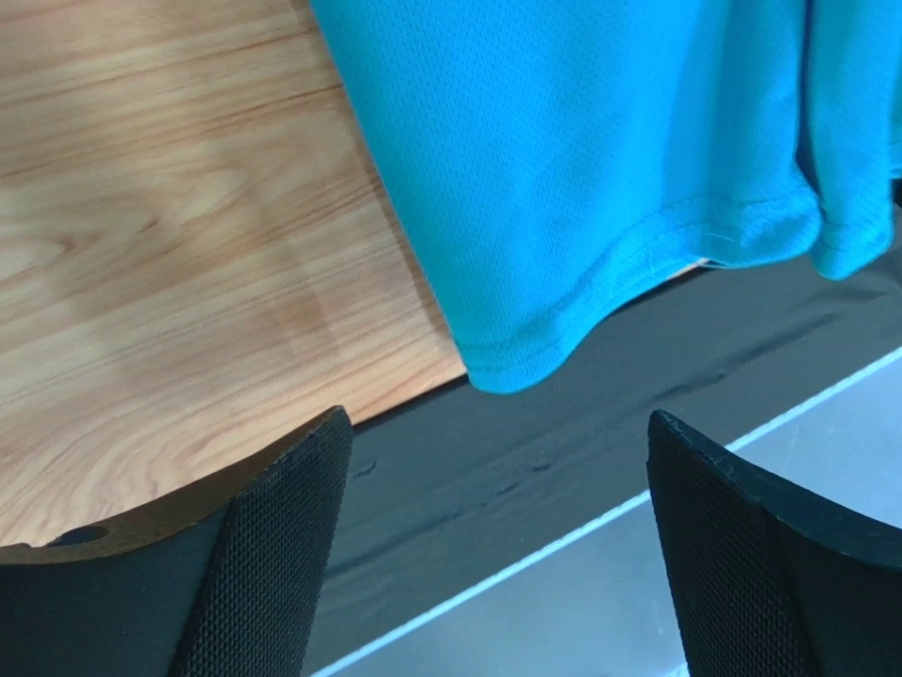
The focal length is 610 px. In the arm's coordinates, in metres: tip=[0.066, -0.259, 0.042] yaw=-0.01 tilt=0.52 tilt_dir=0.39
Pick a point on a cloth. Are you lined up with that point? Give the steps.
Cloth: pixel (618, 139)
Where the gripper would land: (463, 374)
Error right in the picture ≈ 0.045 m
Error up in the picture ≈ 0.054 m
Picture right, in the arm's axes = (cos(yaw), sin(yaw)) = (cos(-0.01), sin(-0.01)) = (1.000, -0.010)
Picture up, in the arm's axes = (-sin(yaw), cos(yaw)) = (0.010, 1.000)
Move = error right × picture right + error up × picture up = 0.045 × (1.000, -0.010) + 0.054 × (0.010, 1.000) = (0.046, 0.054) m
Target = tip + move = (0.066, -0.259) + (0.046, 0.054) = (0.112, -0.205) m
Length of the move = √(0.046² + 0.054²) = 0.071 m
Lined up (within 0.02 m)? 0.071 ≥ 0.02, so no
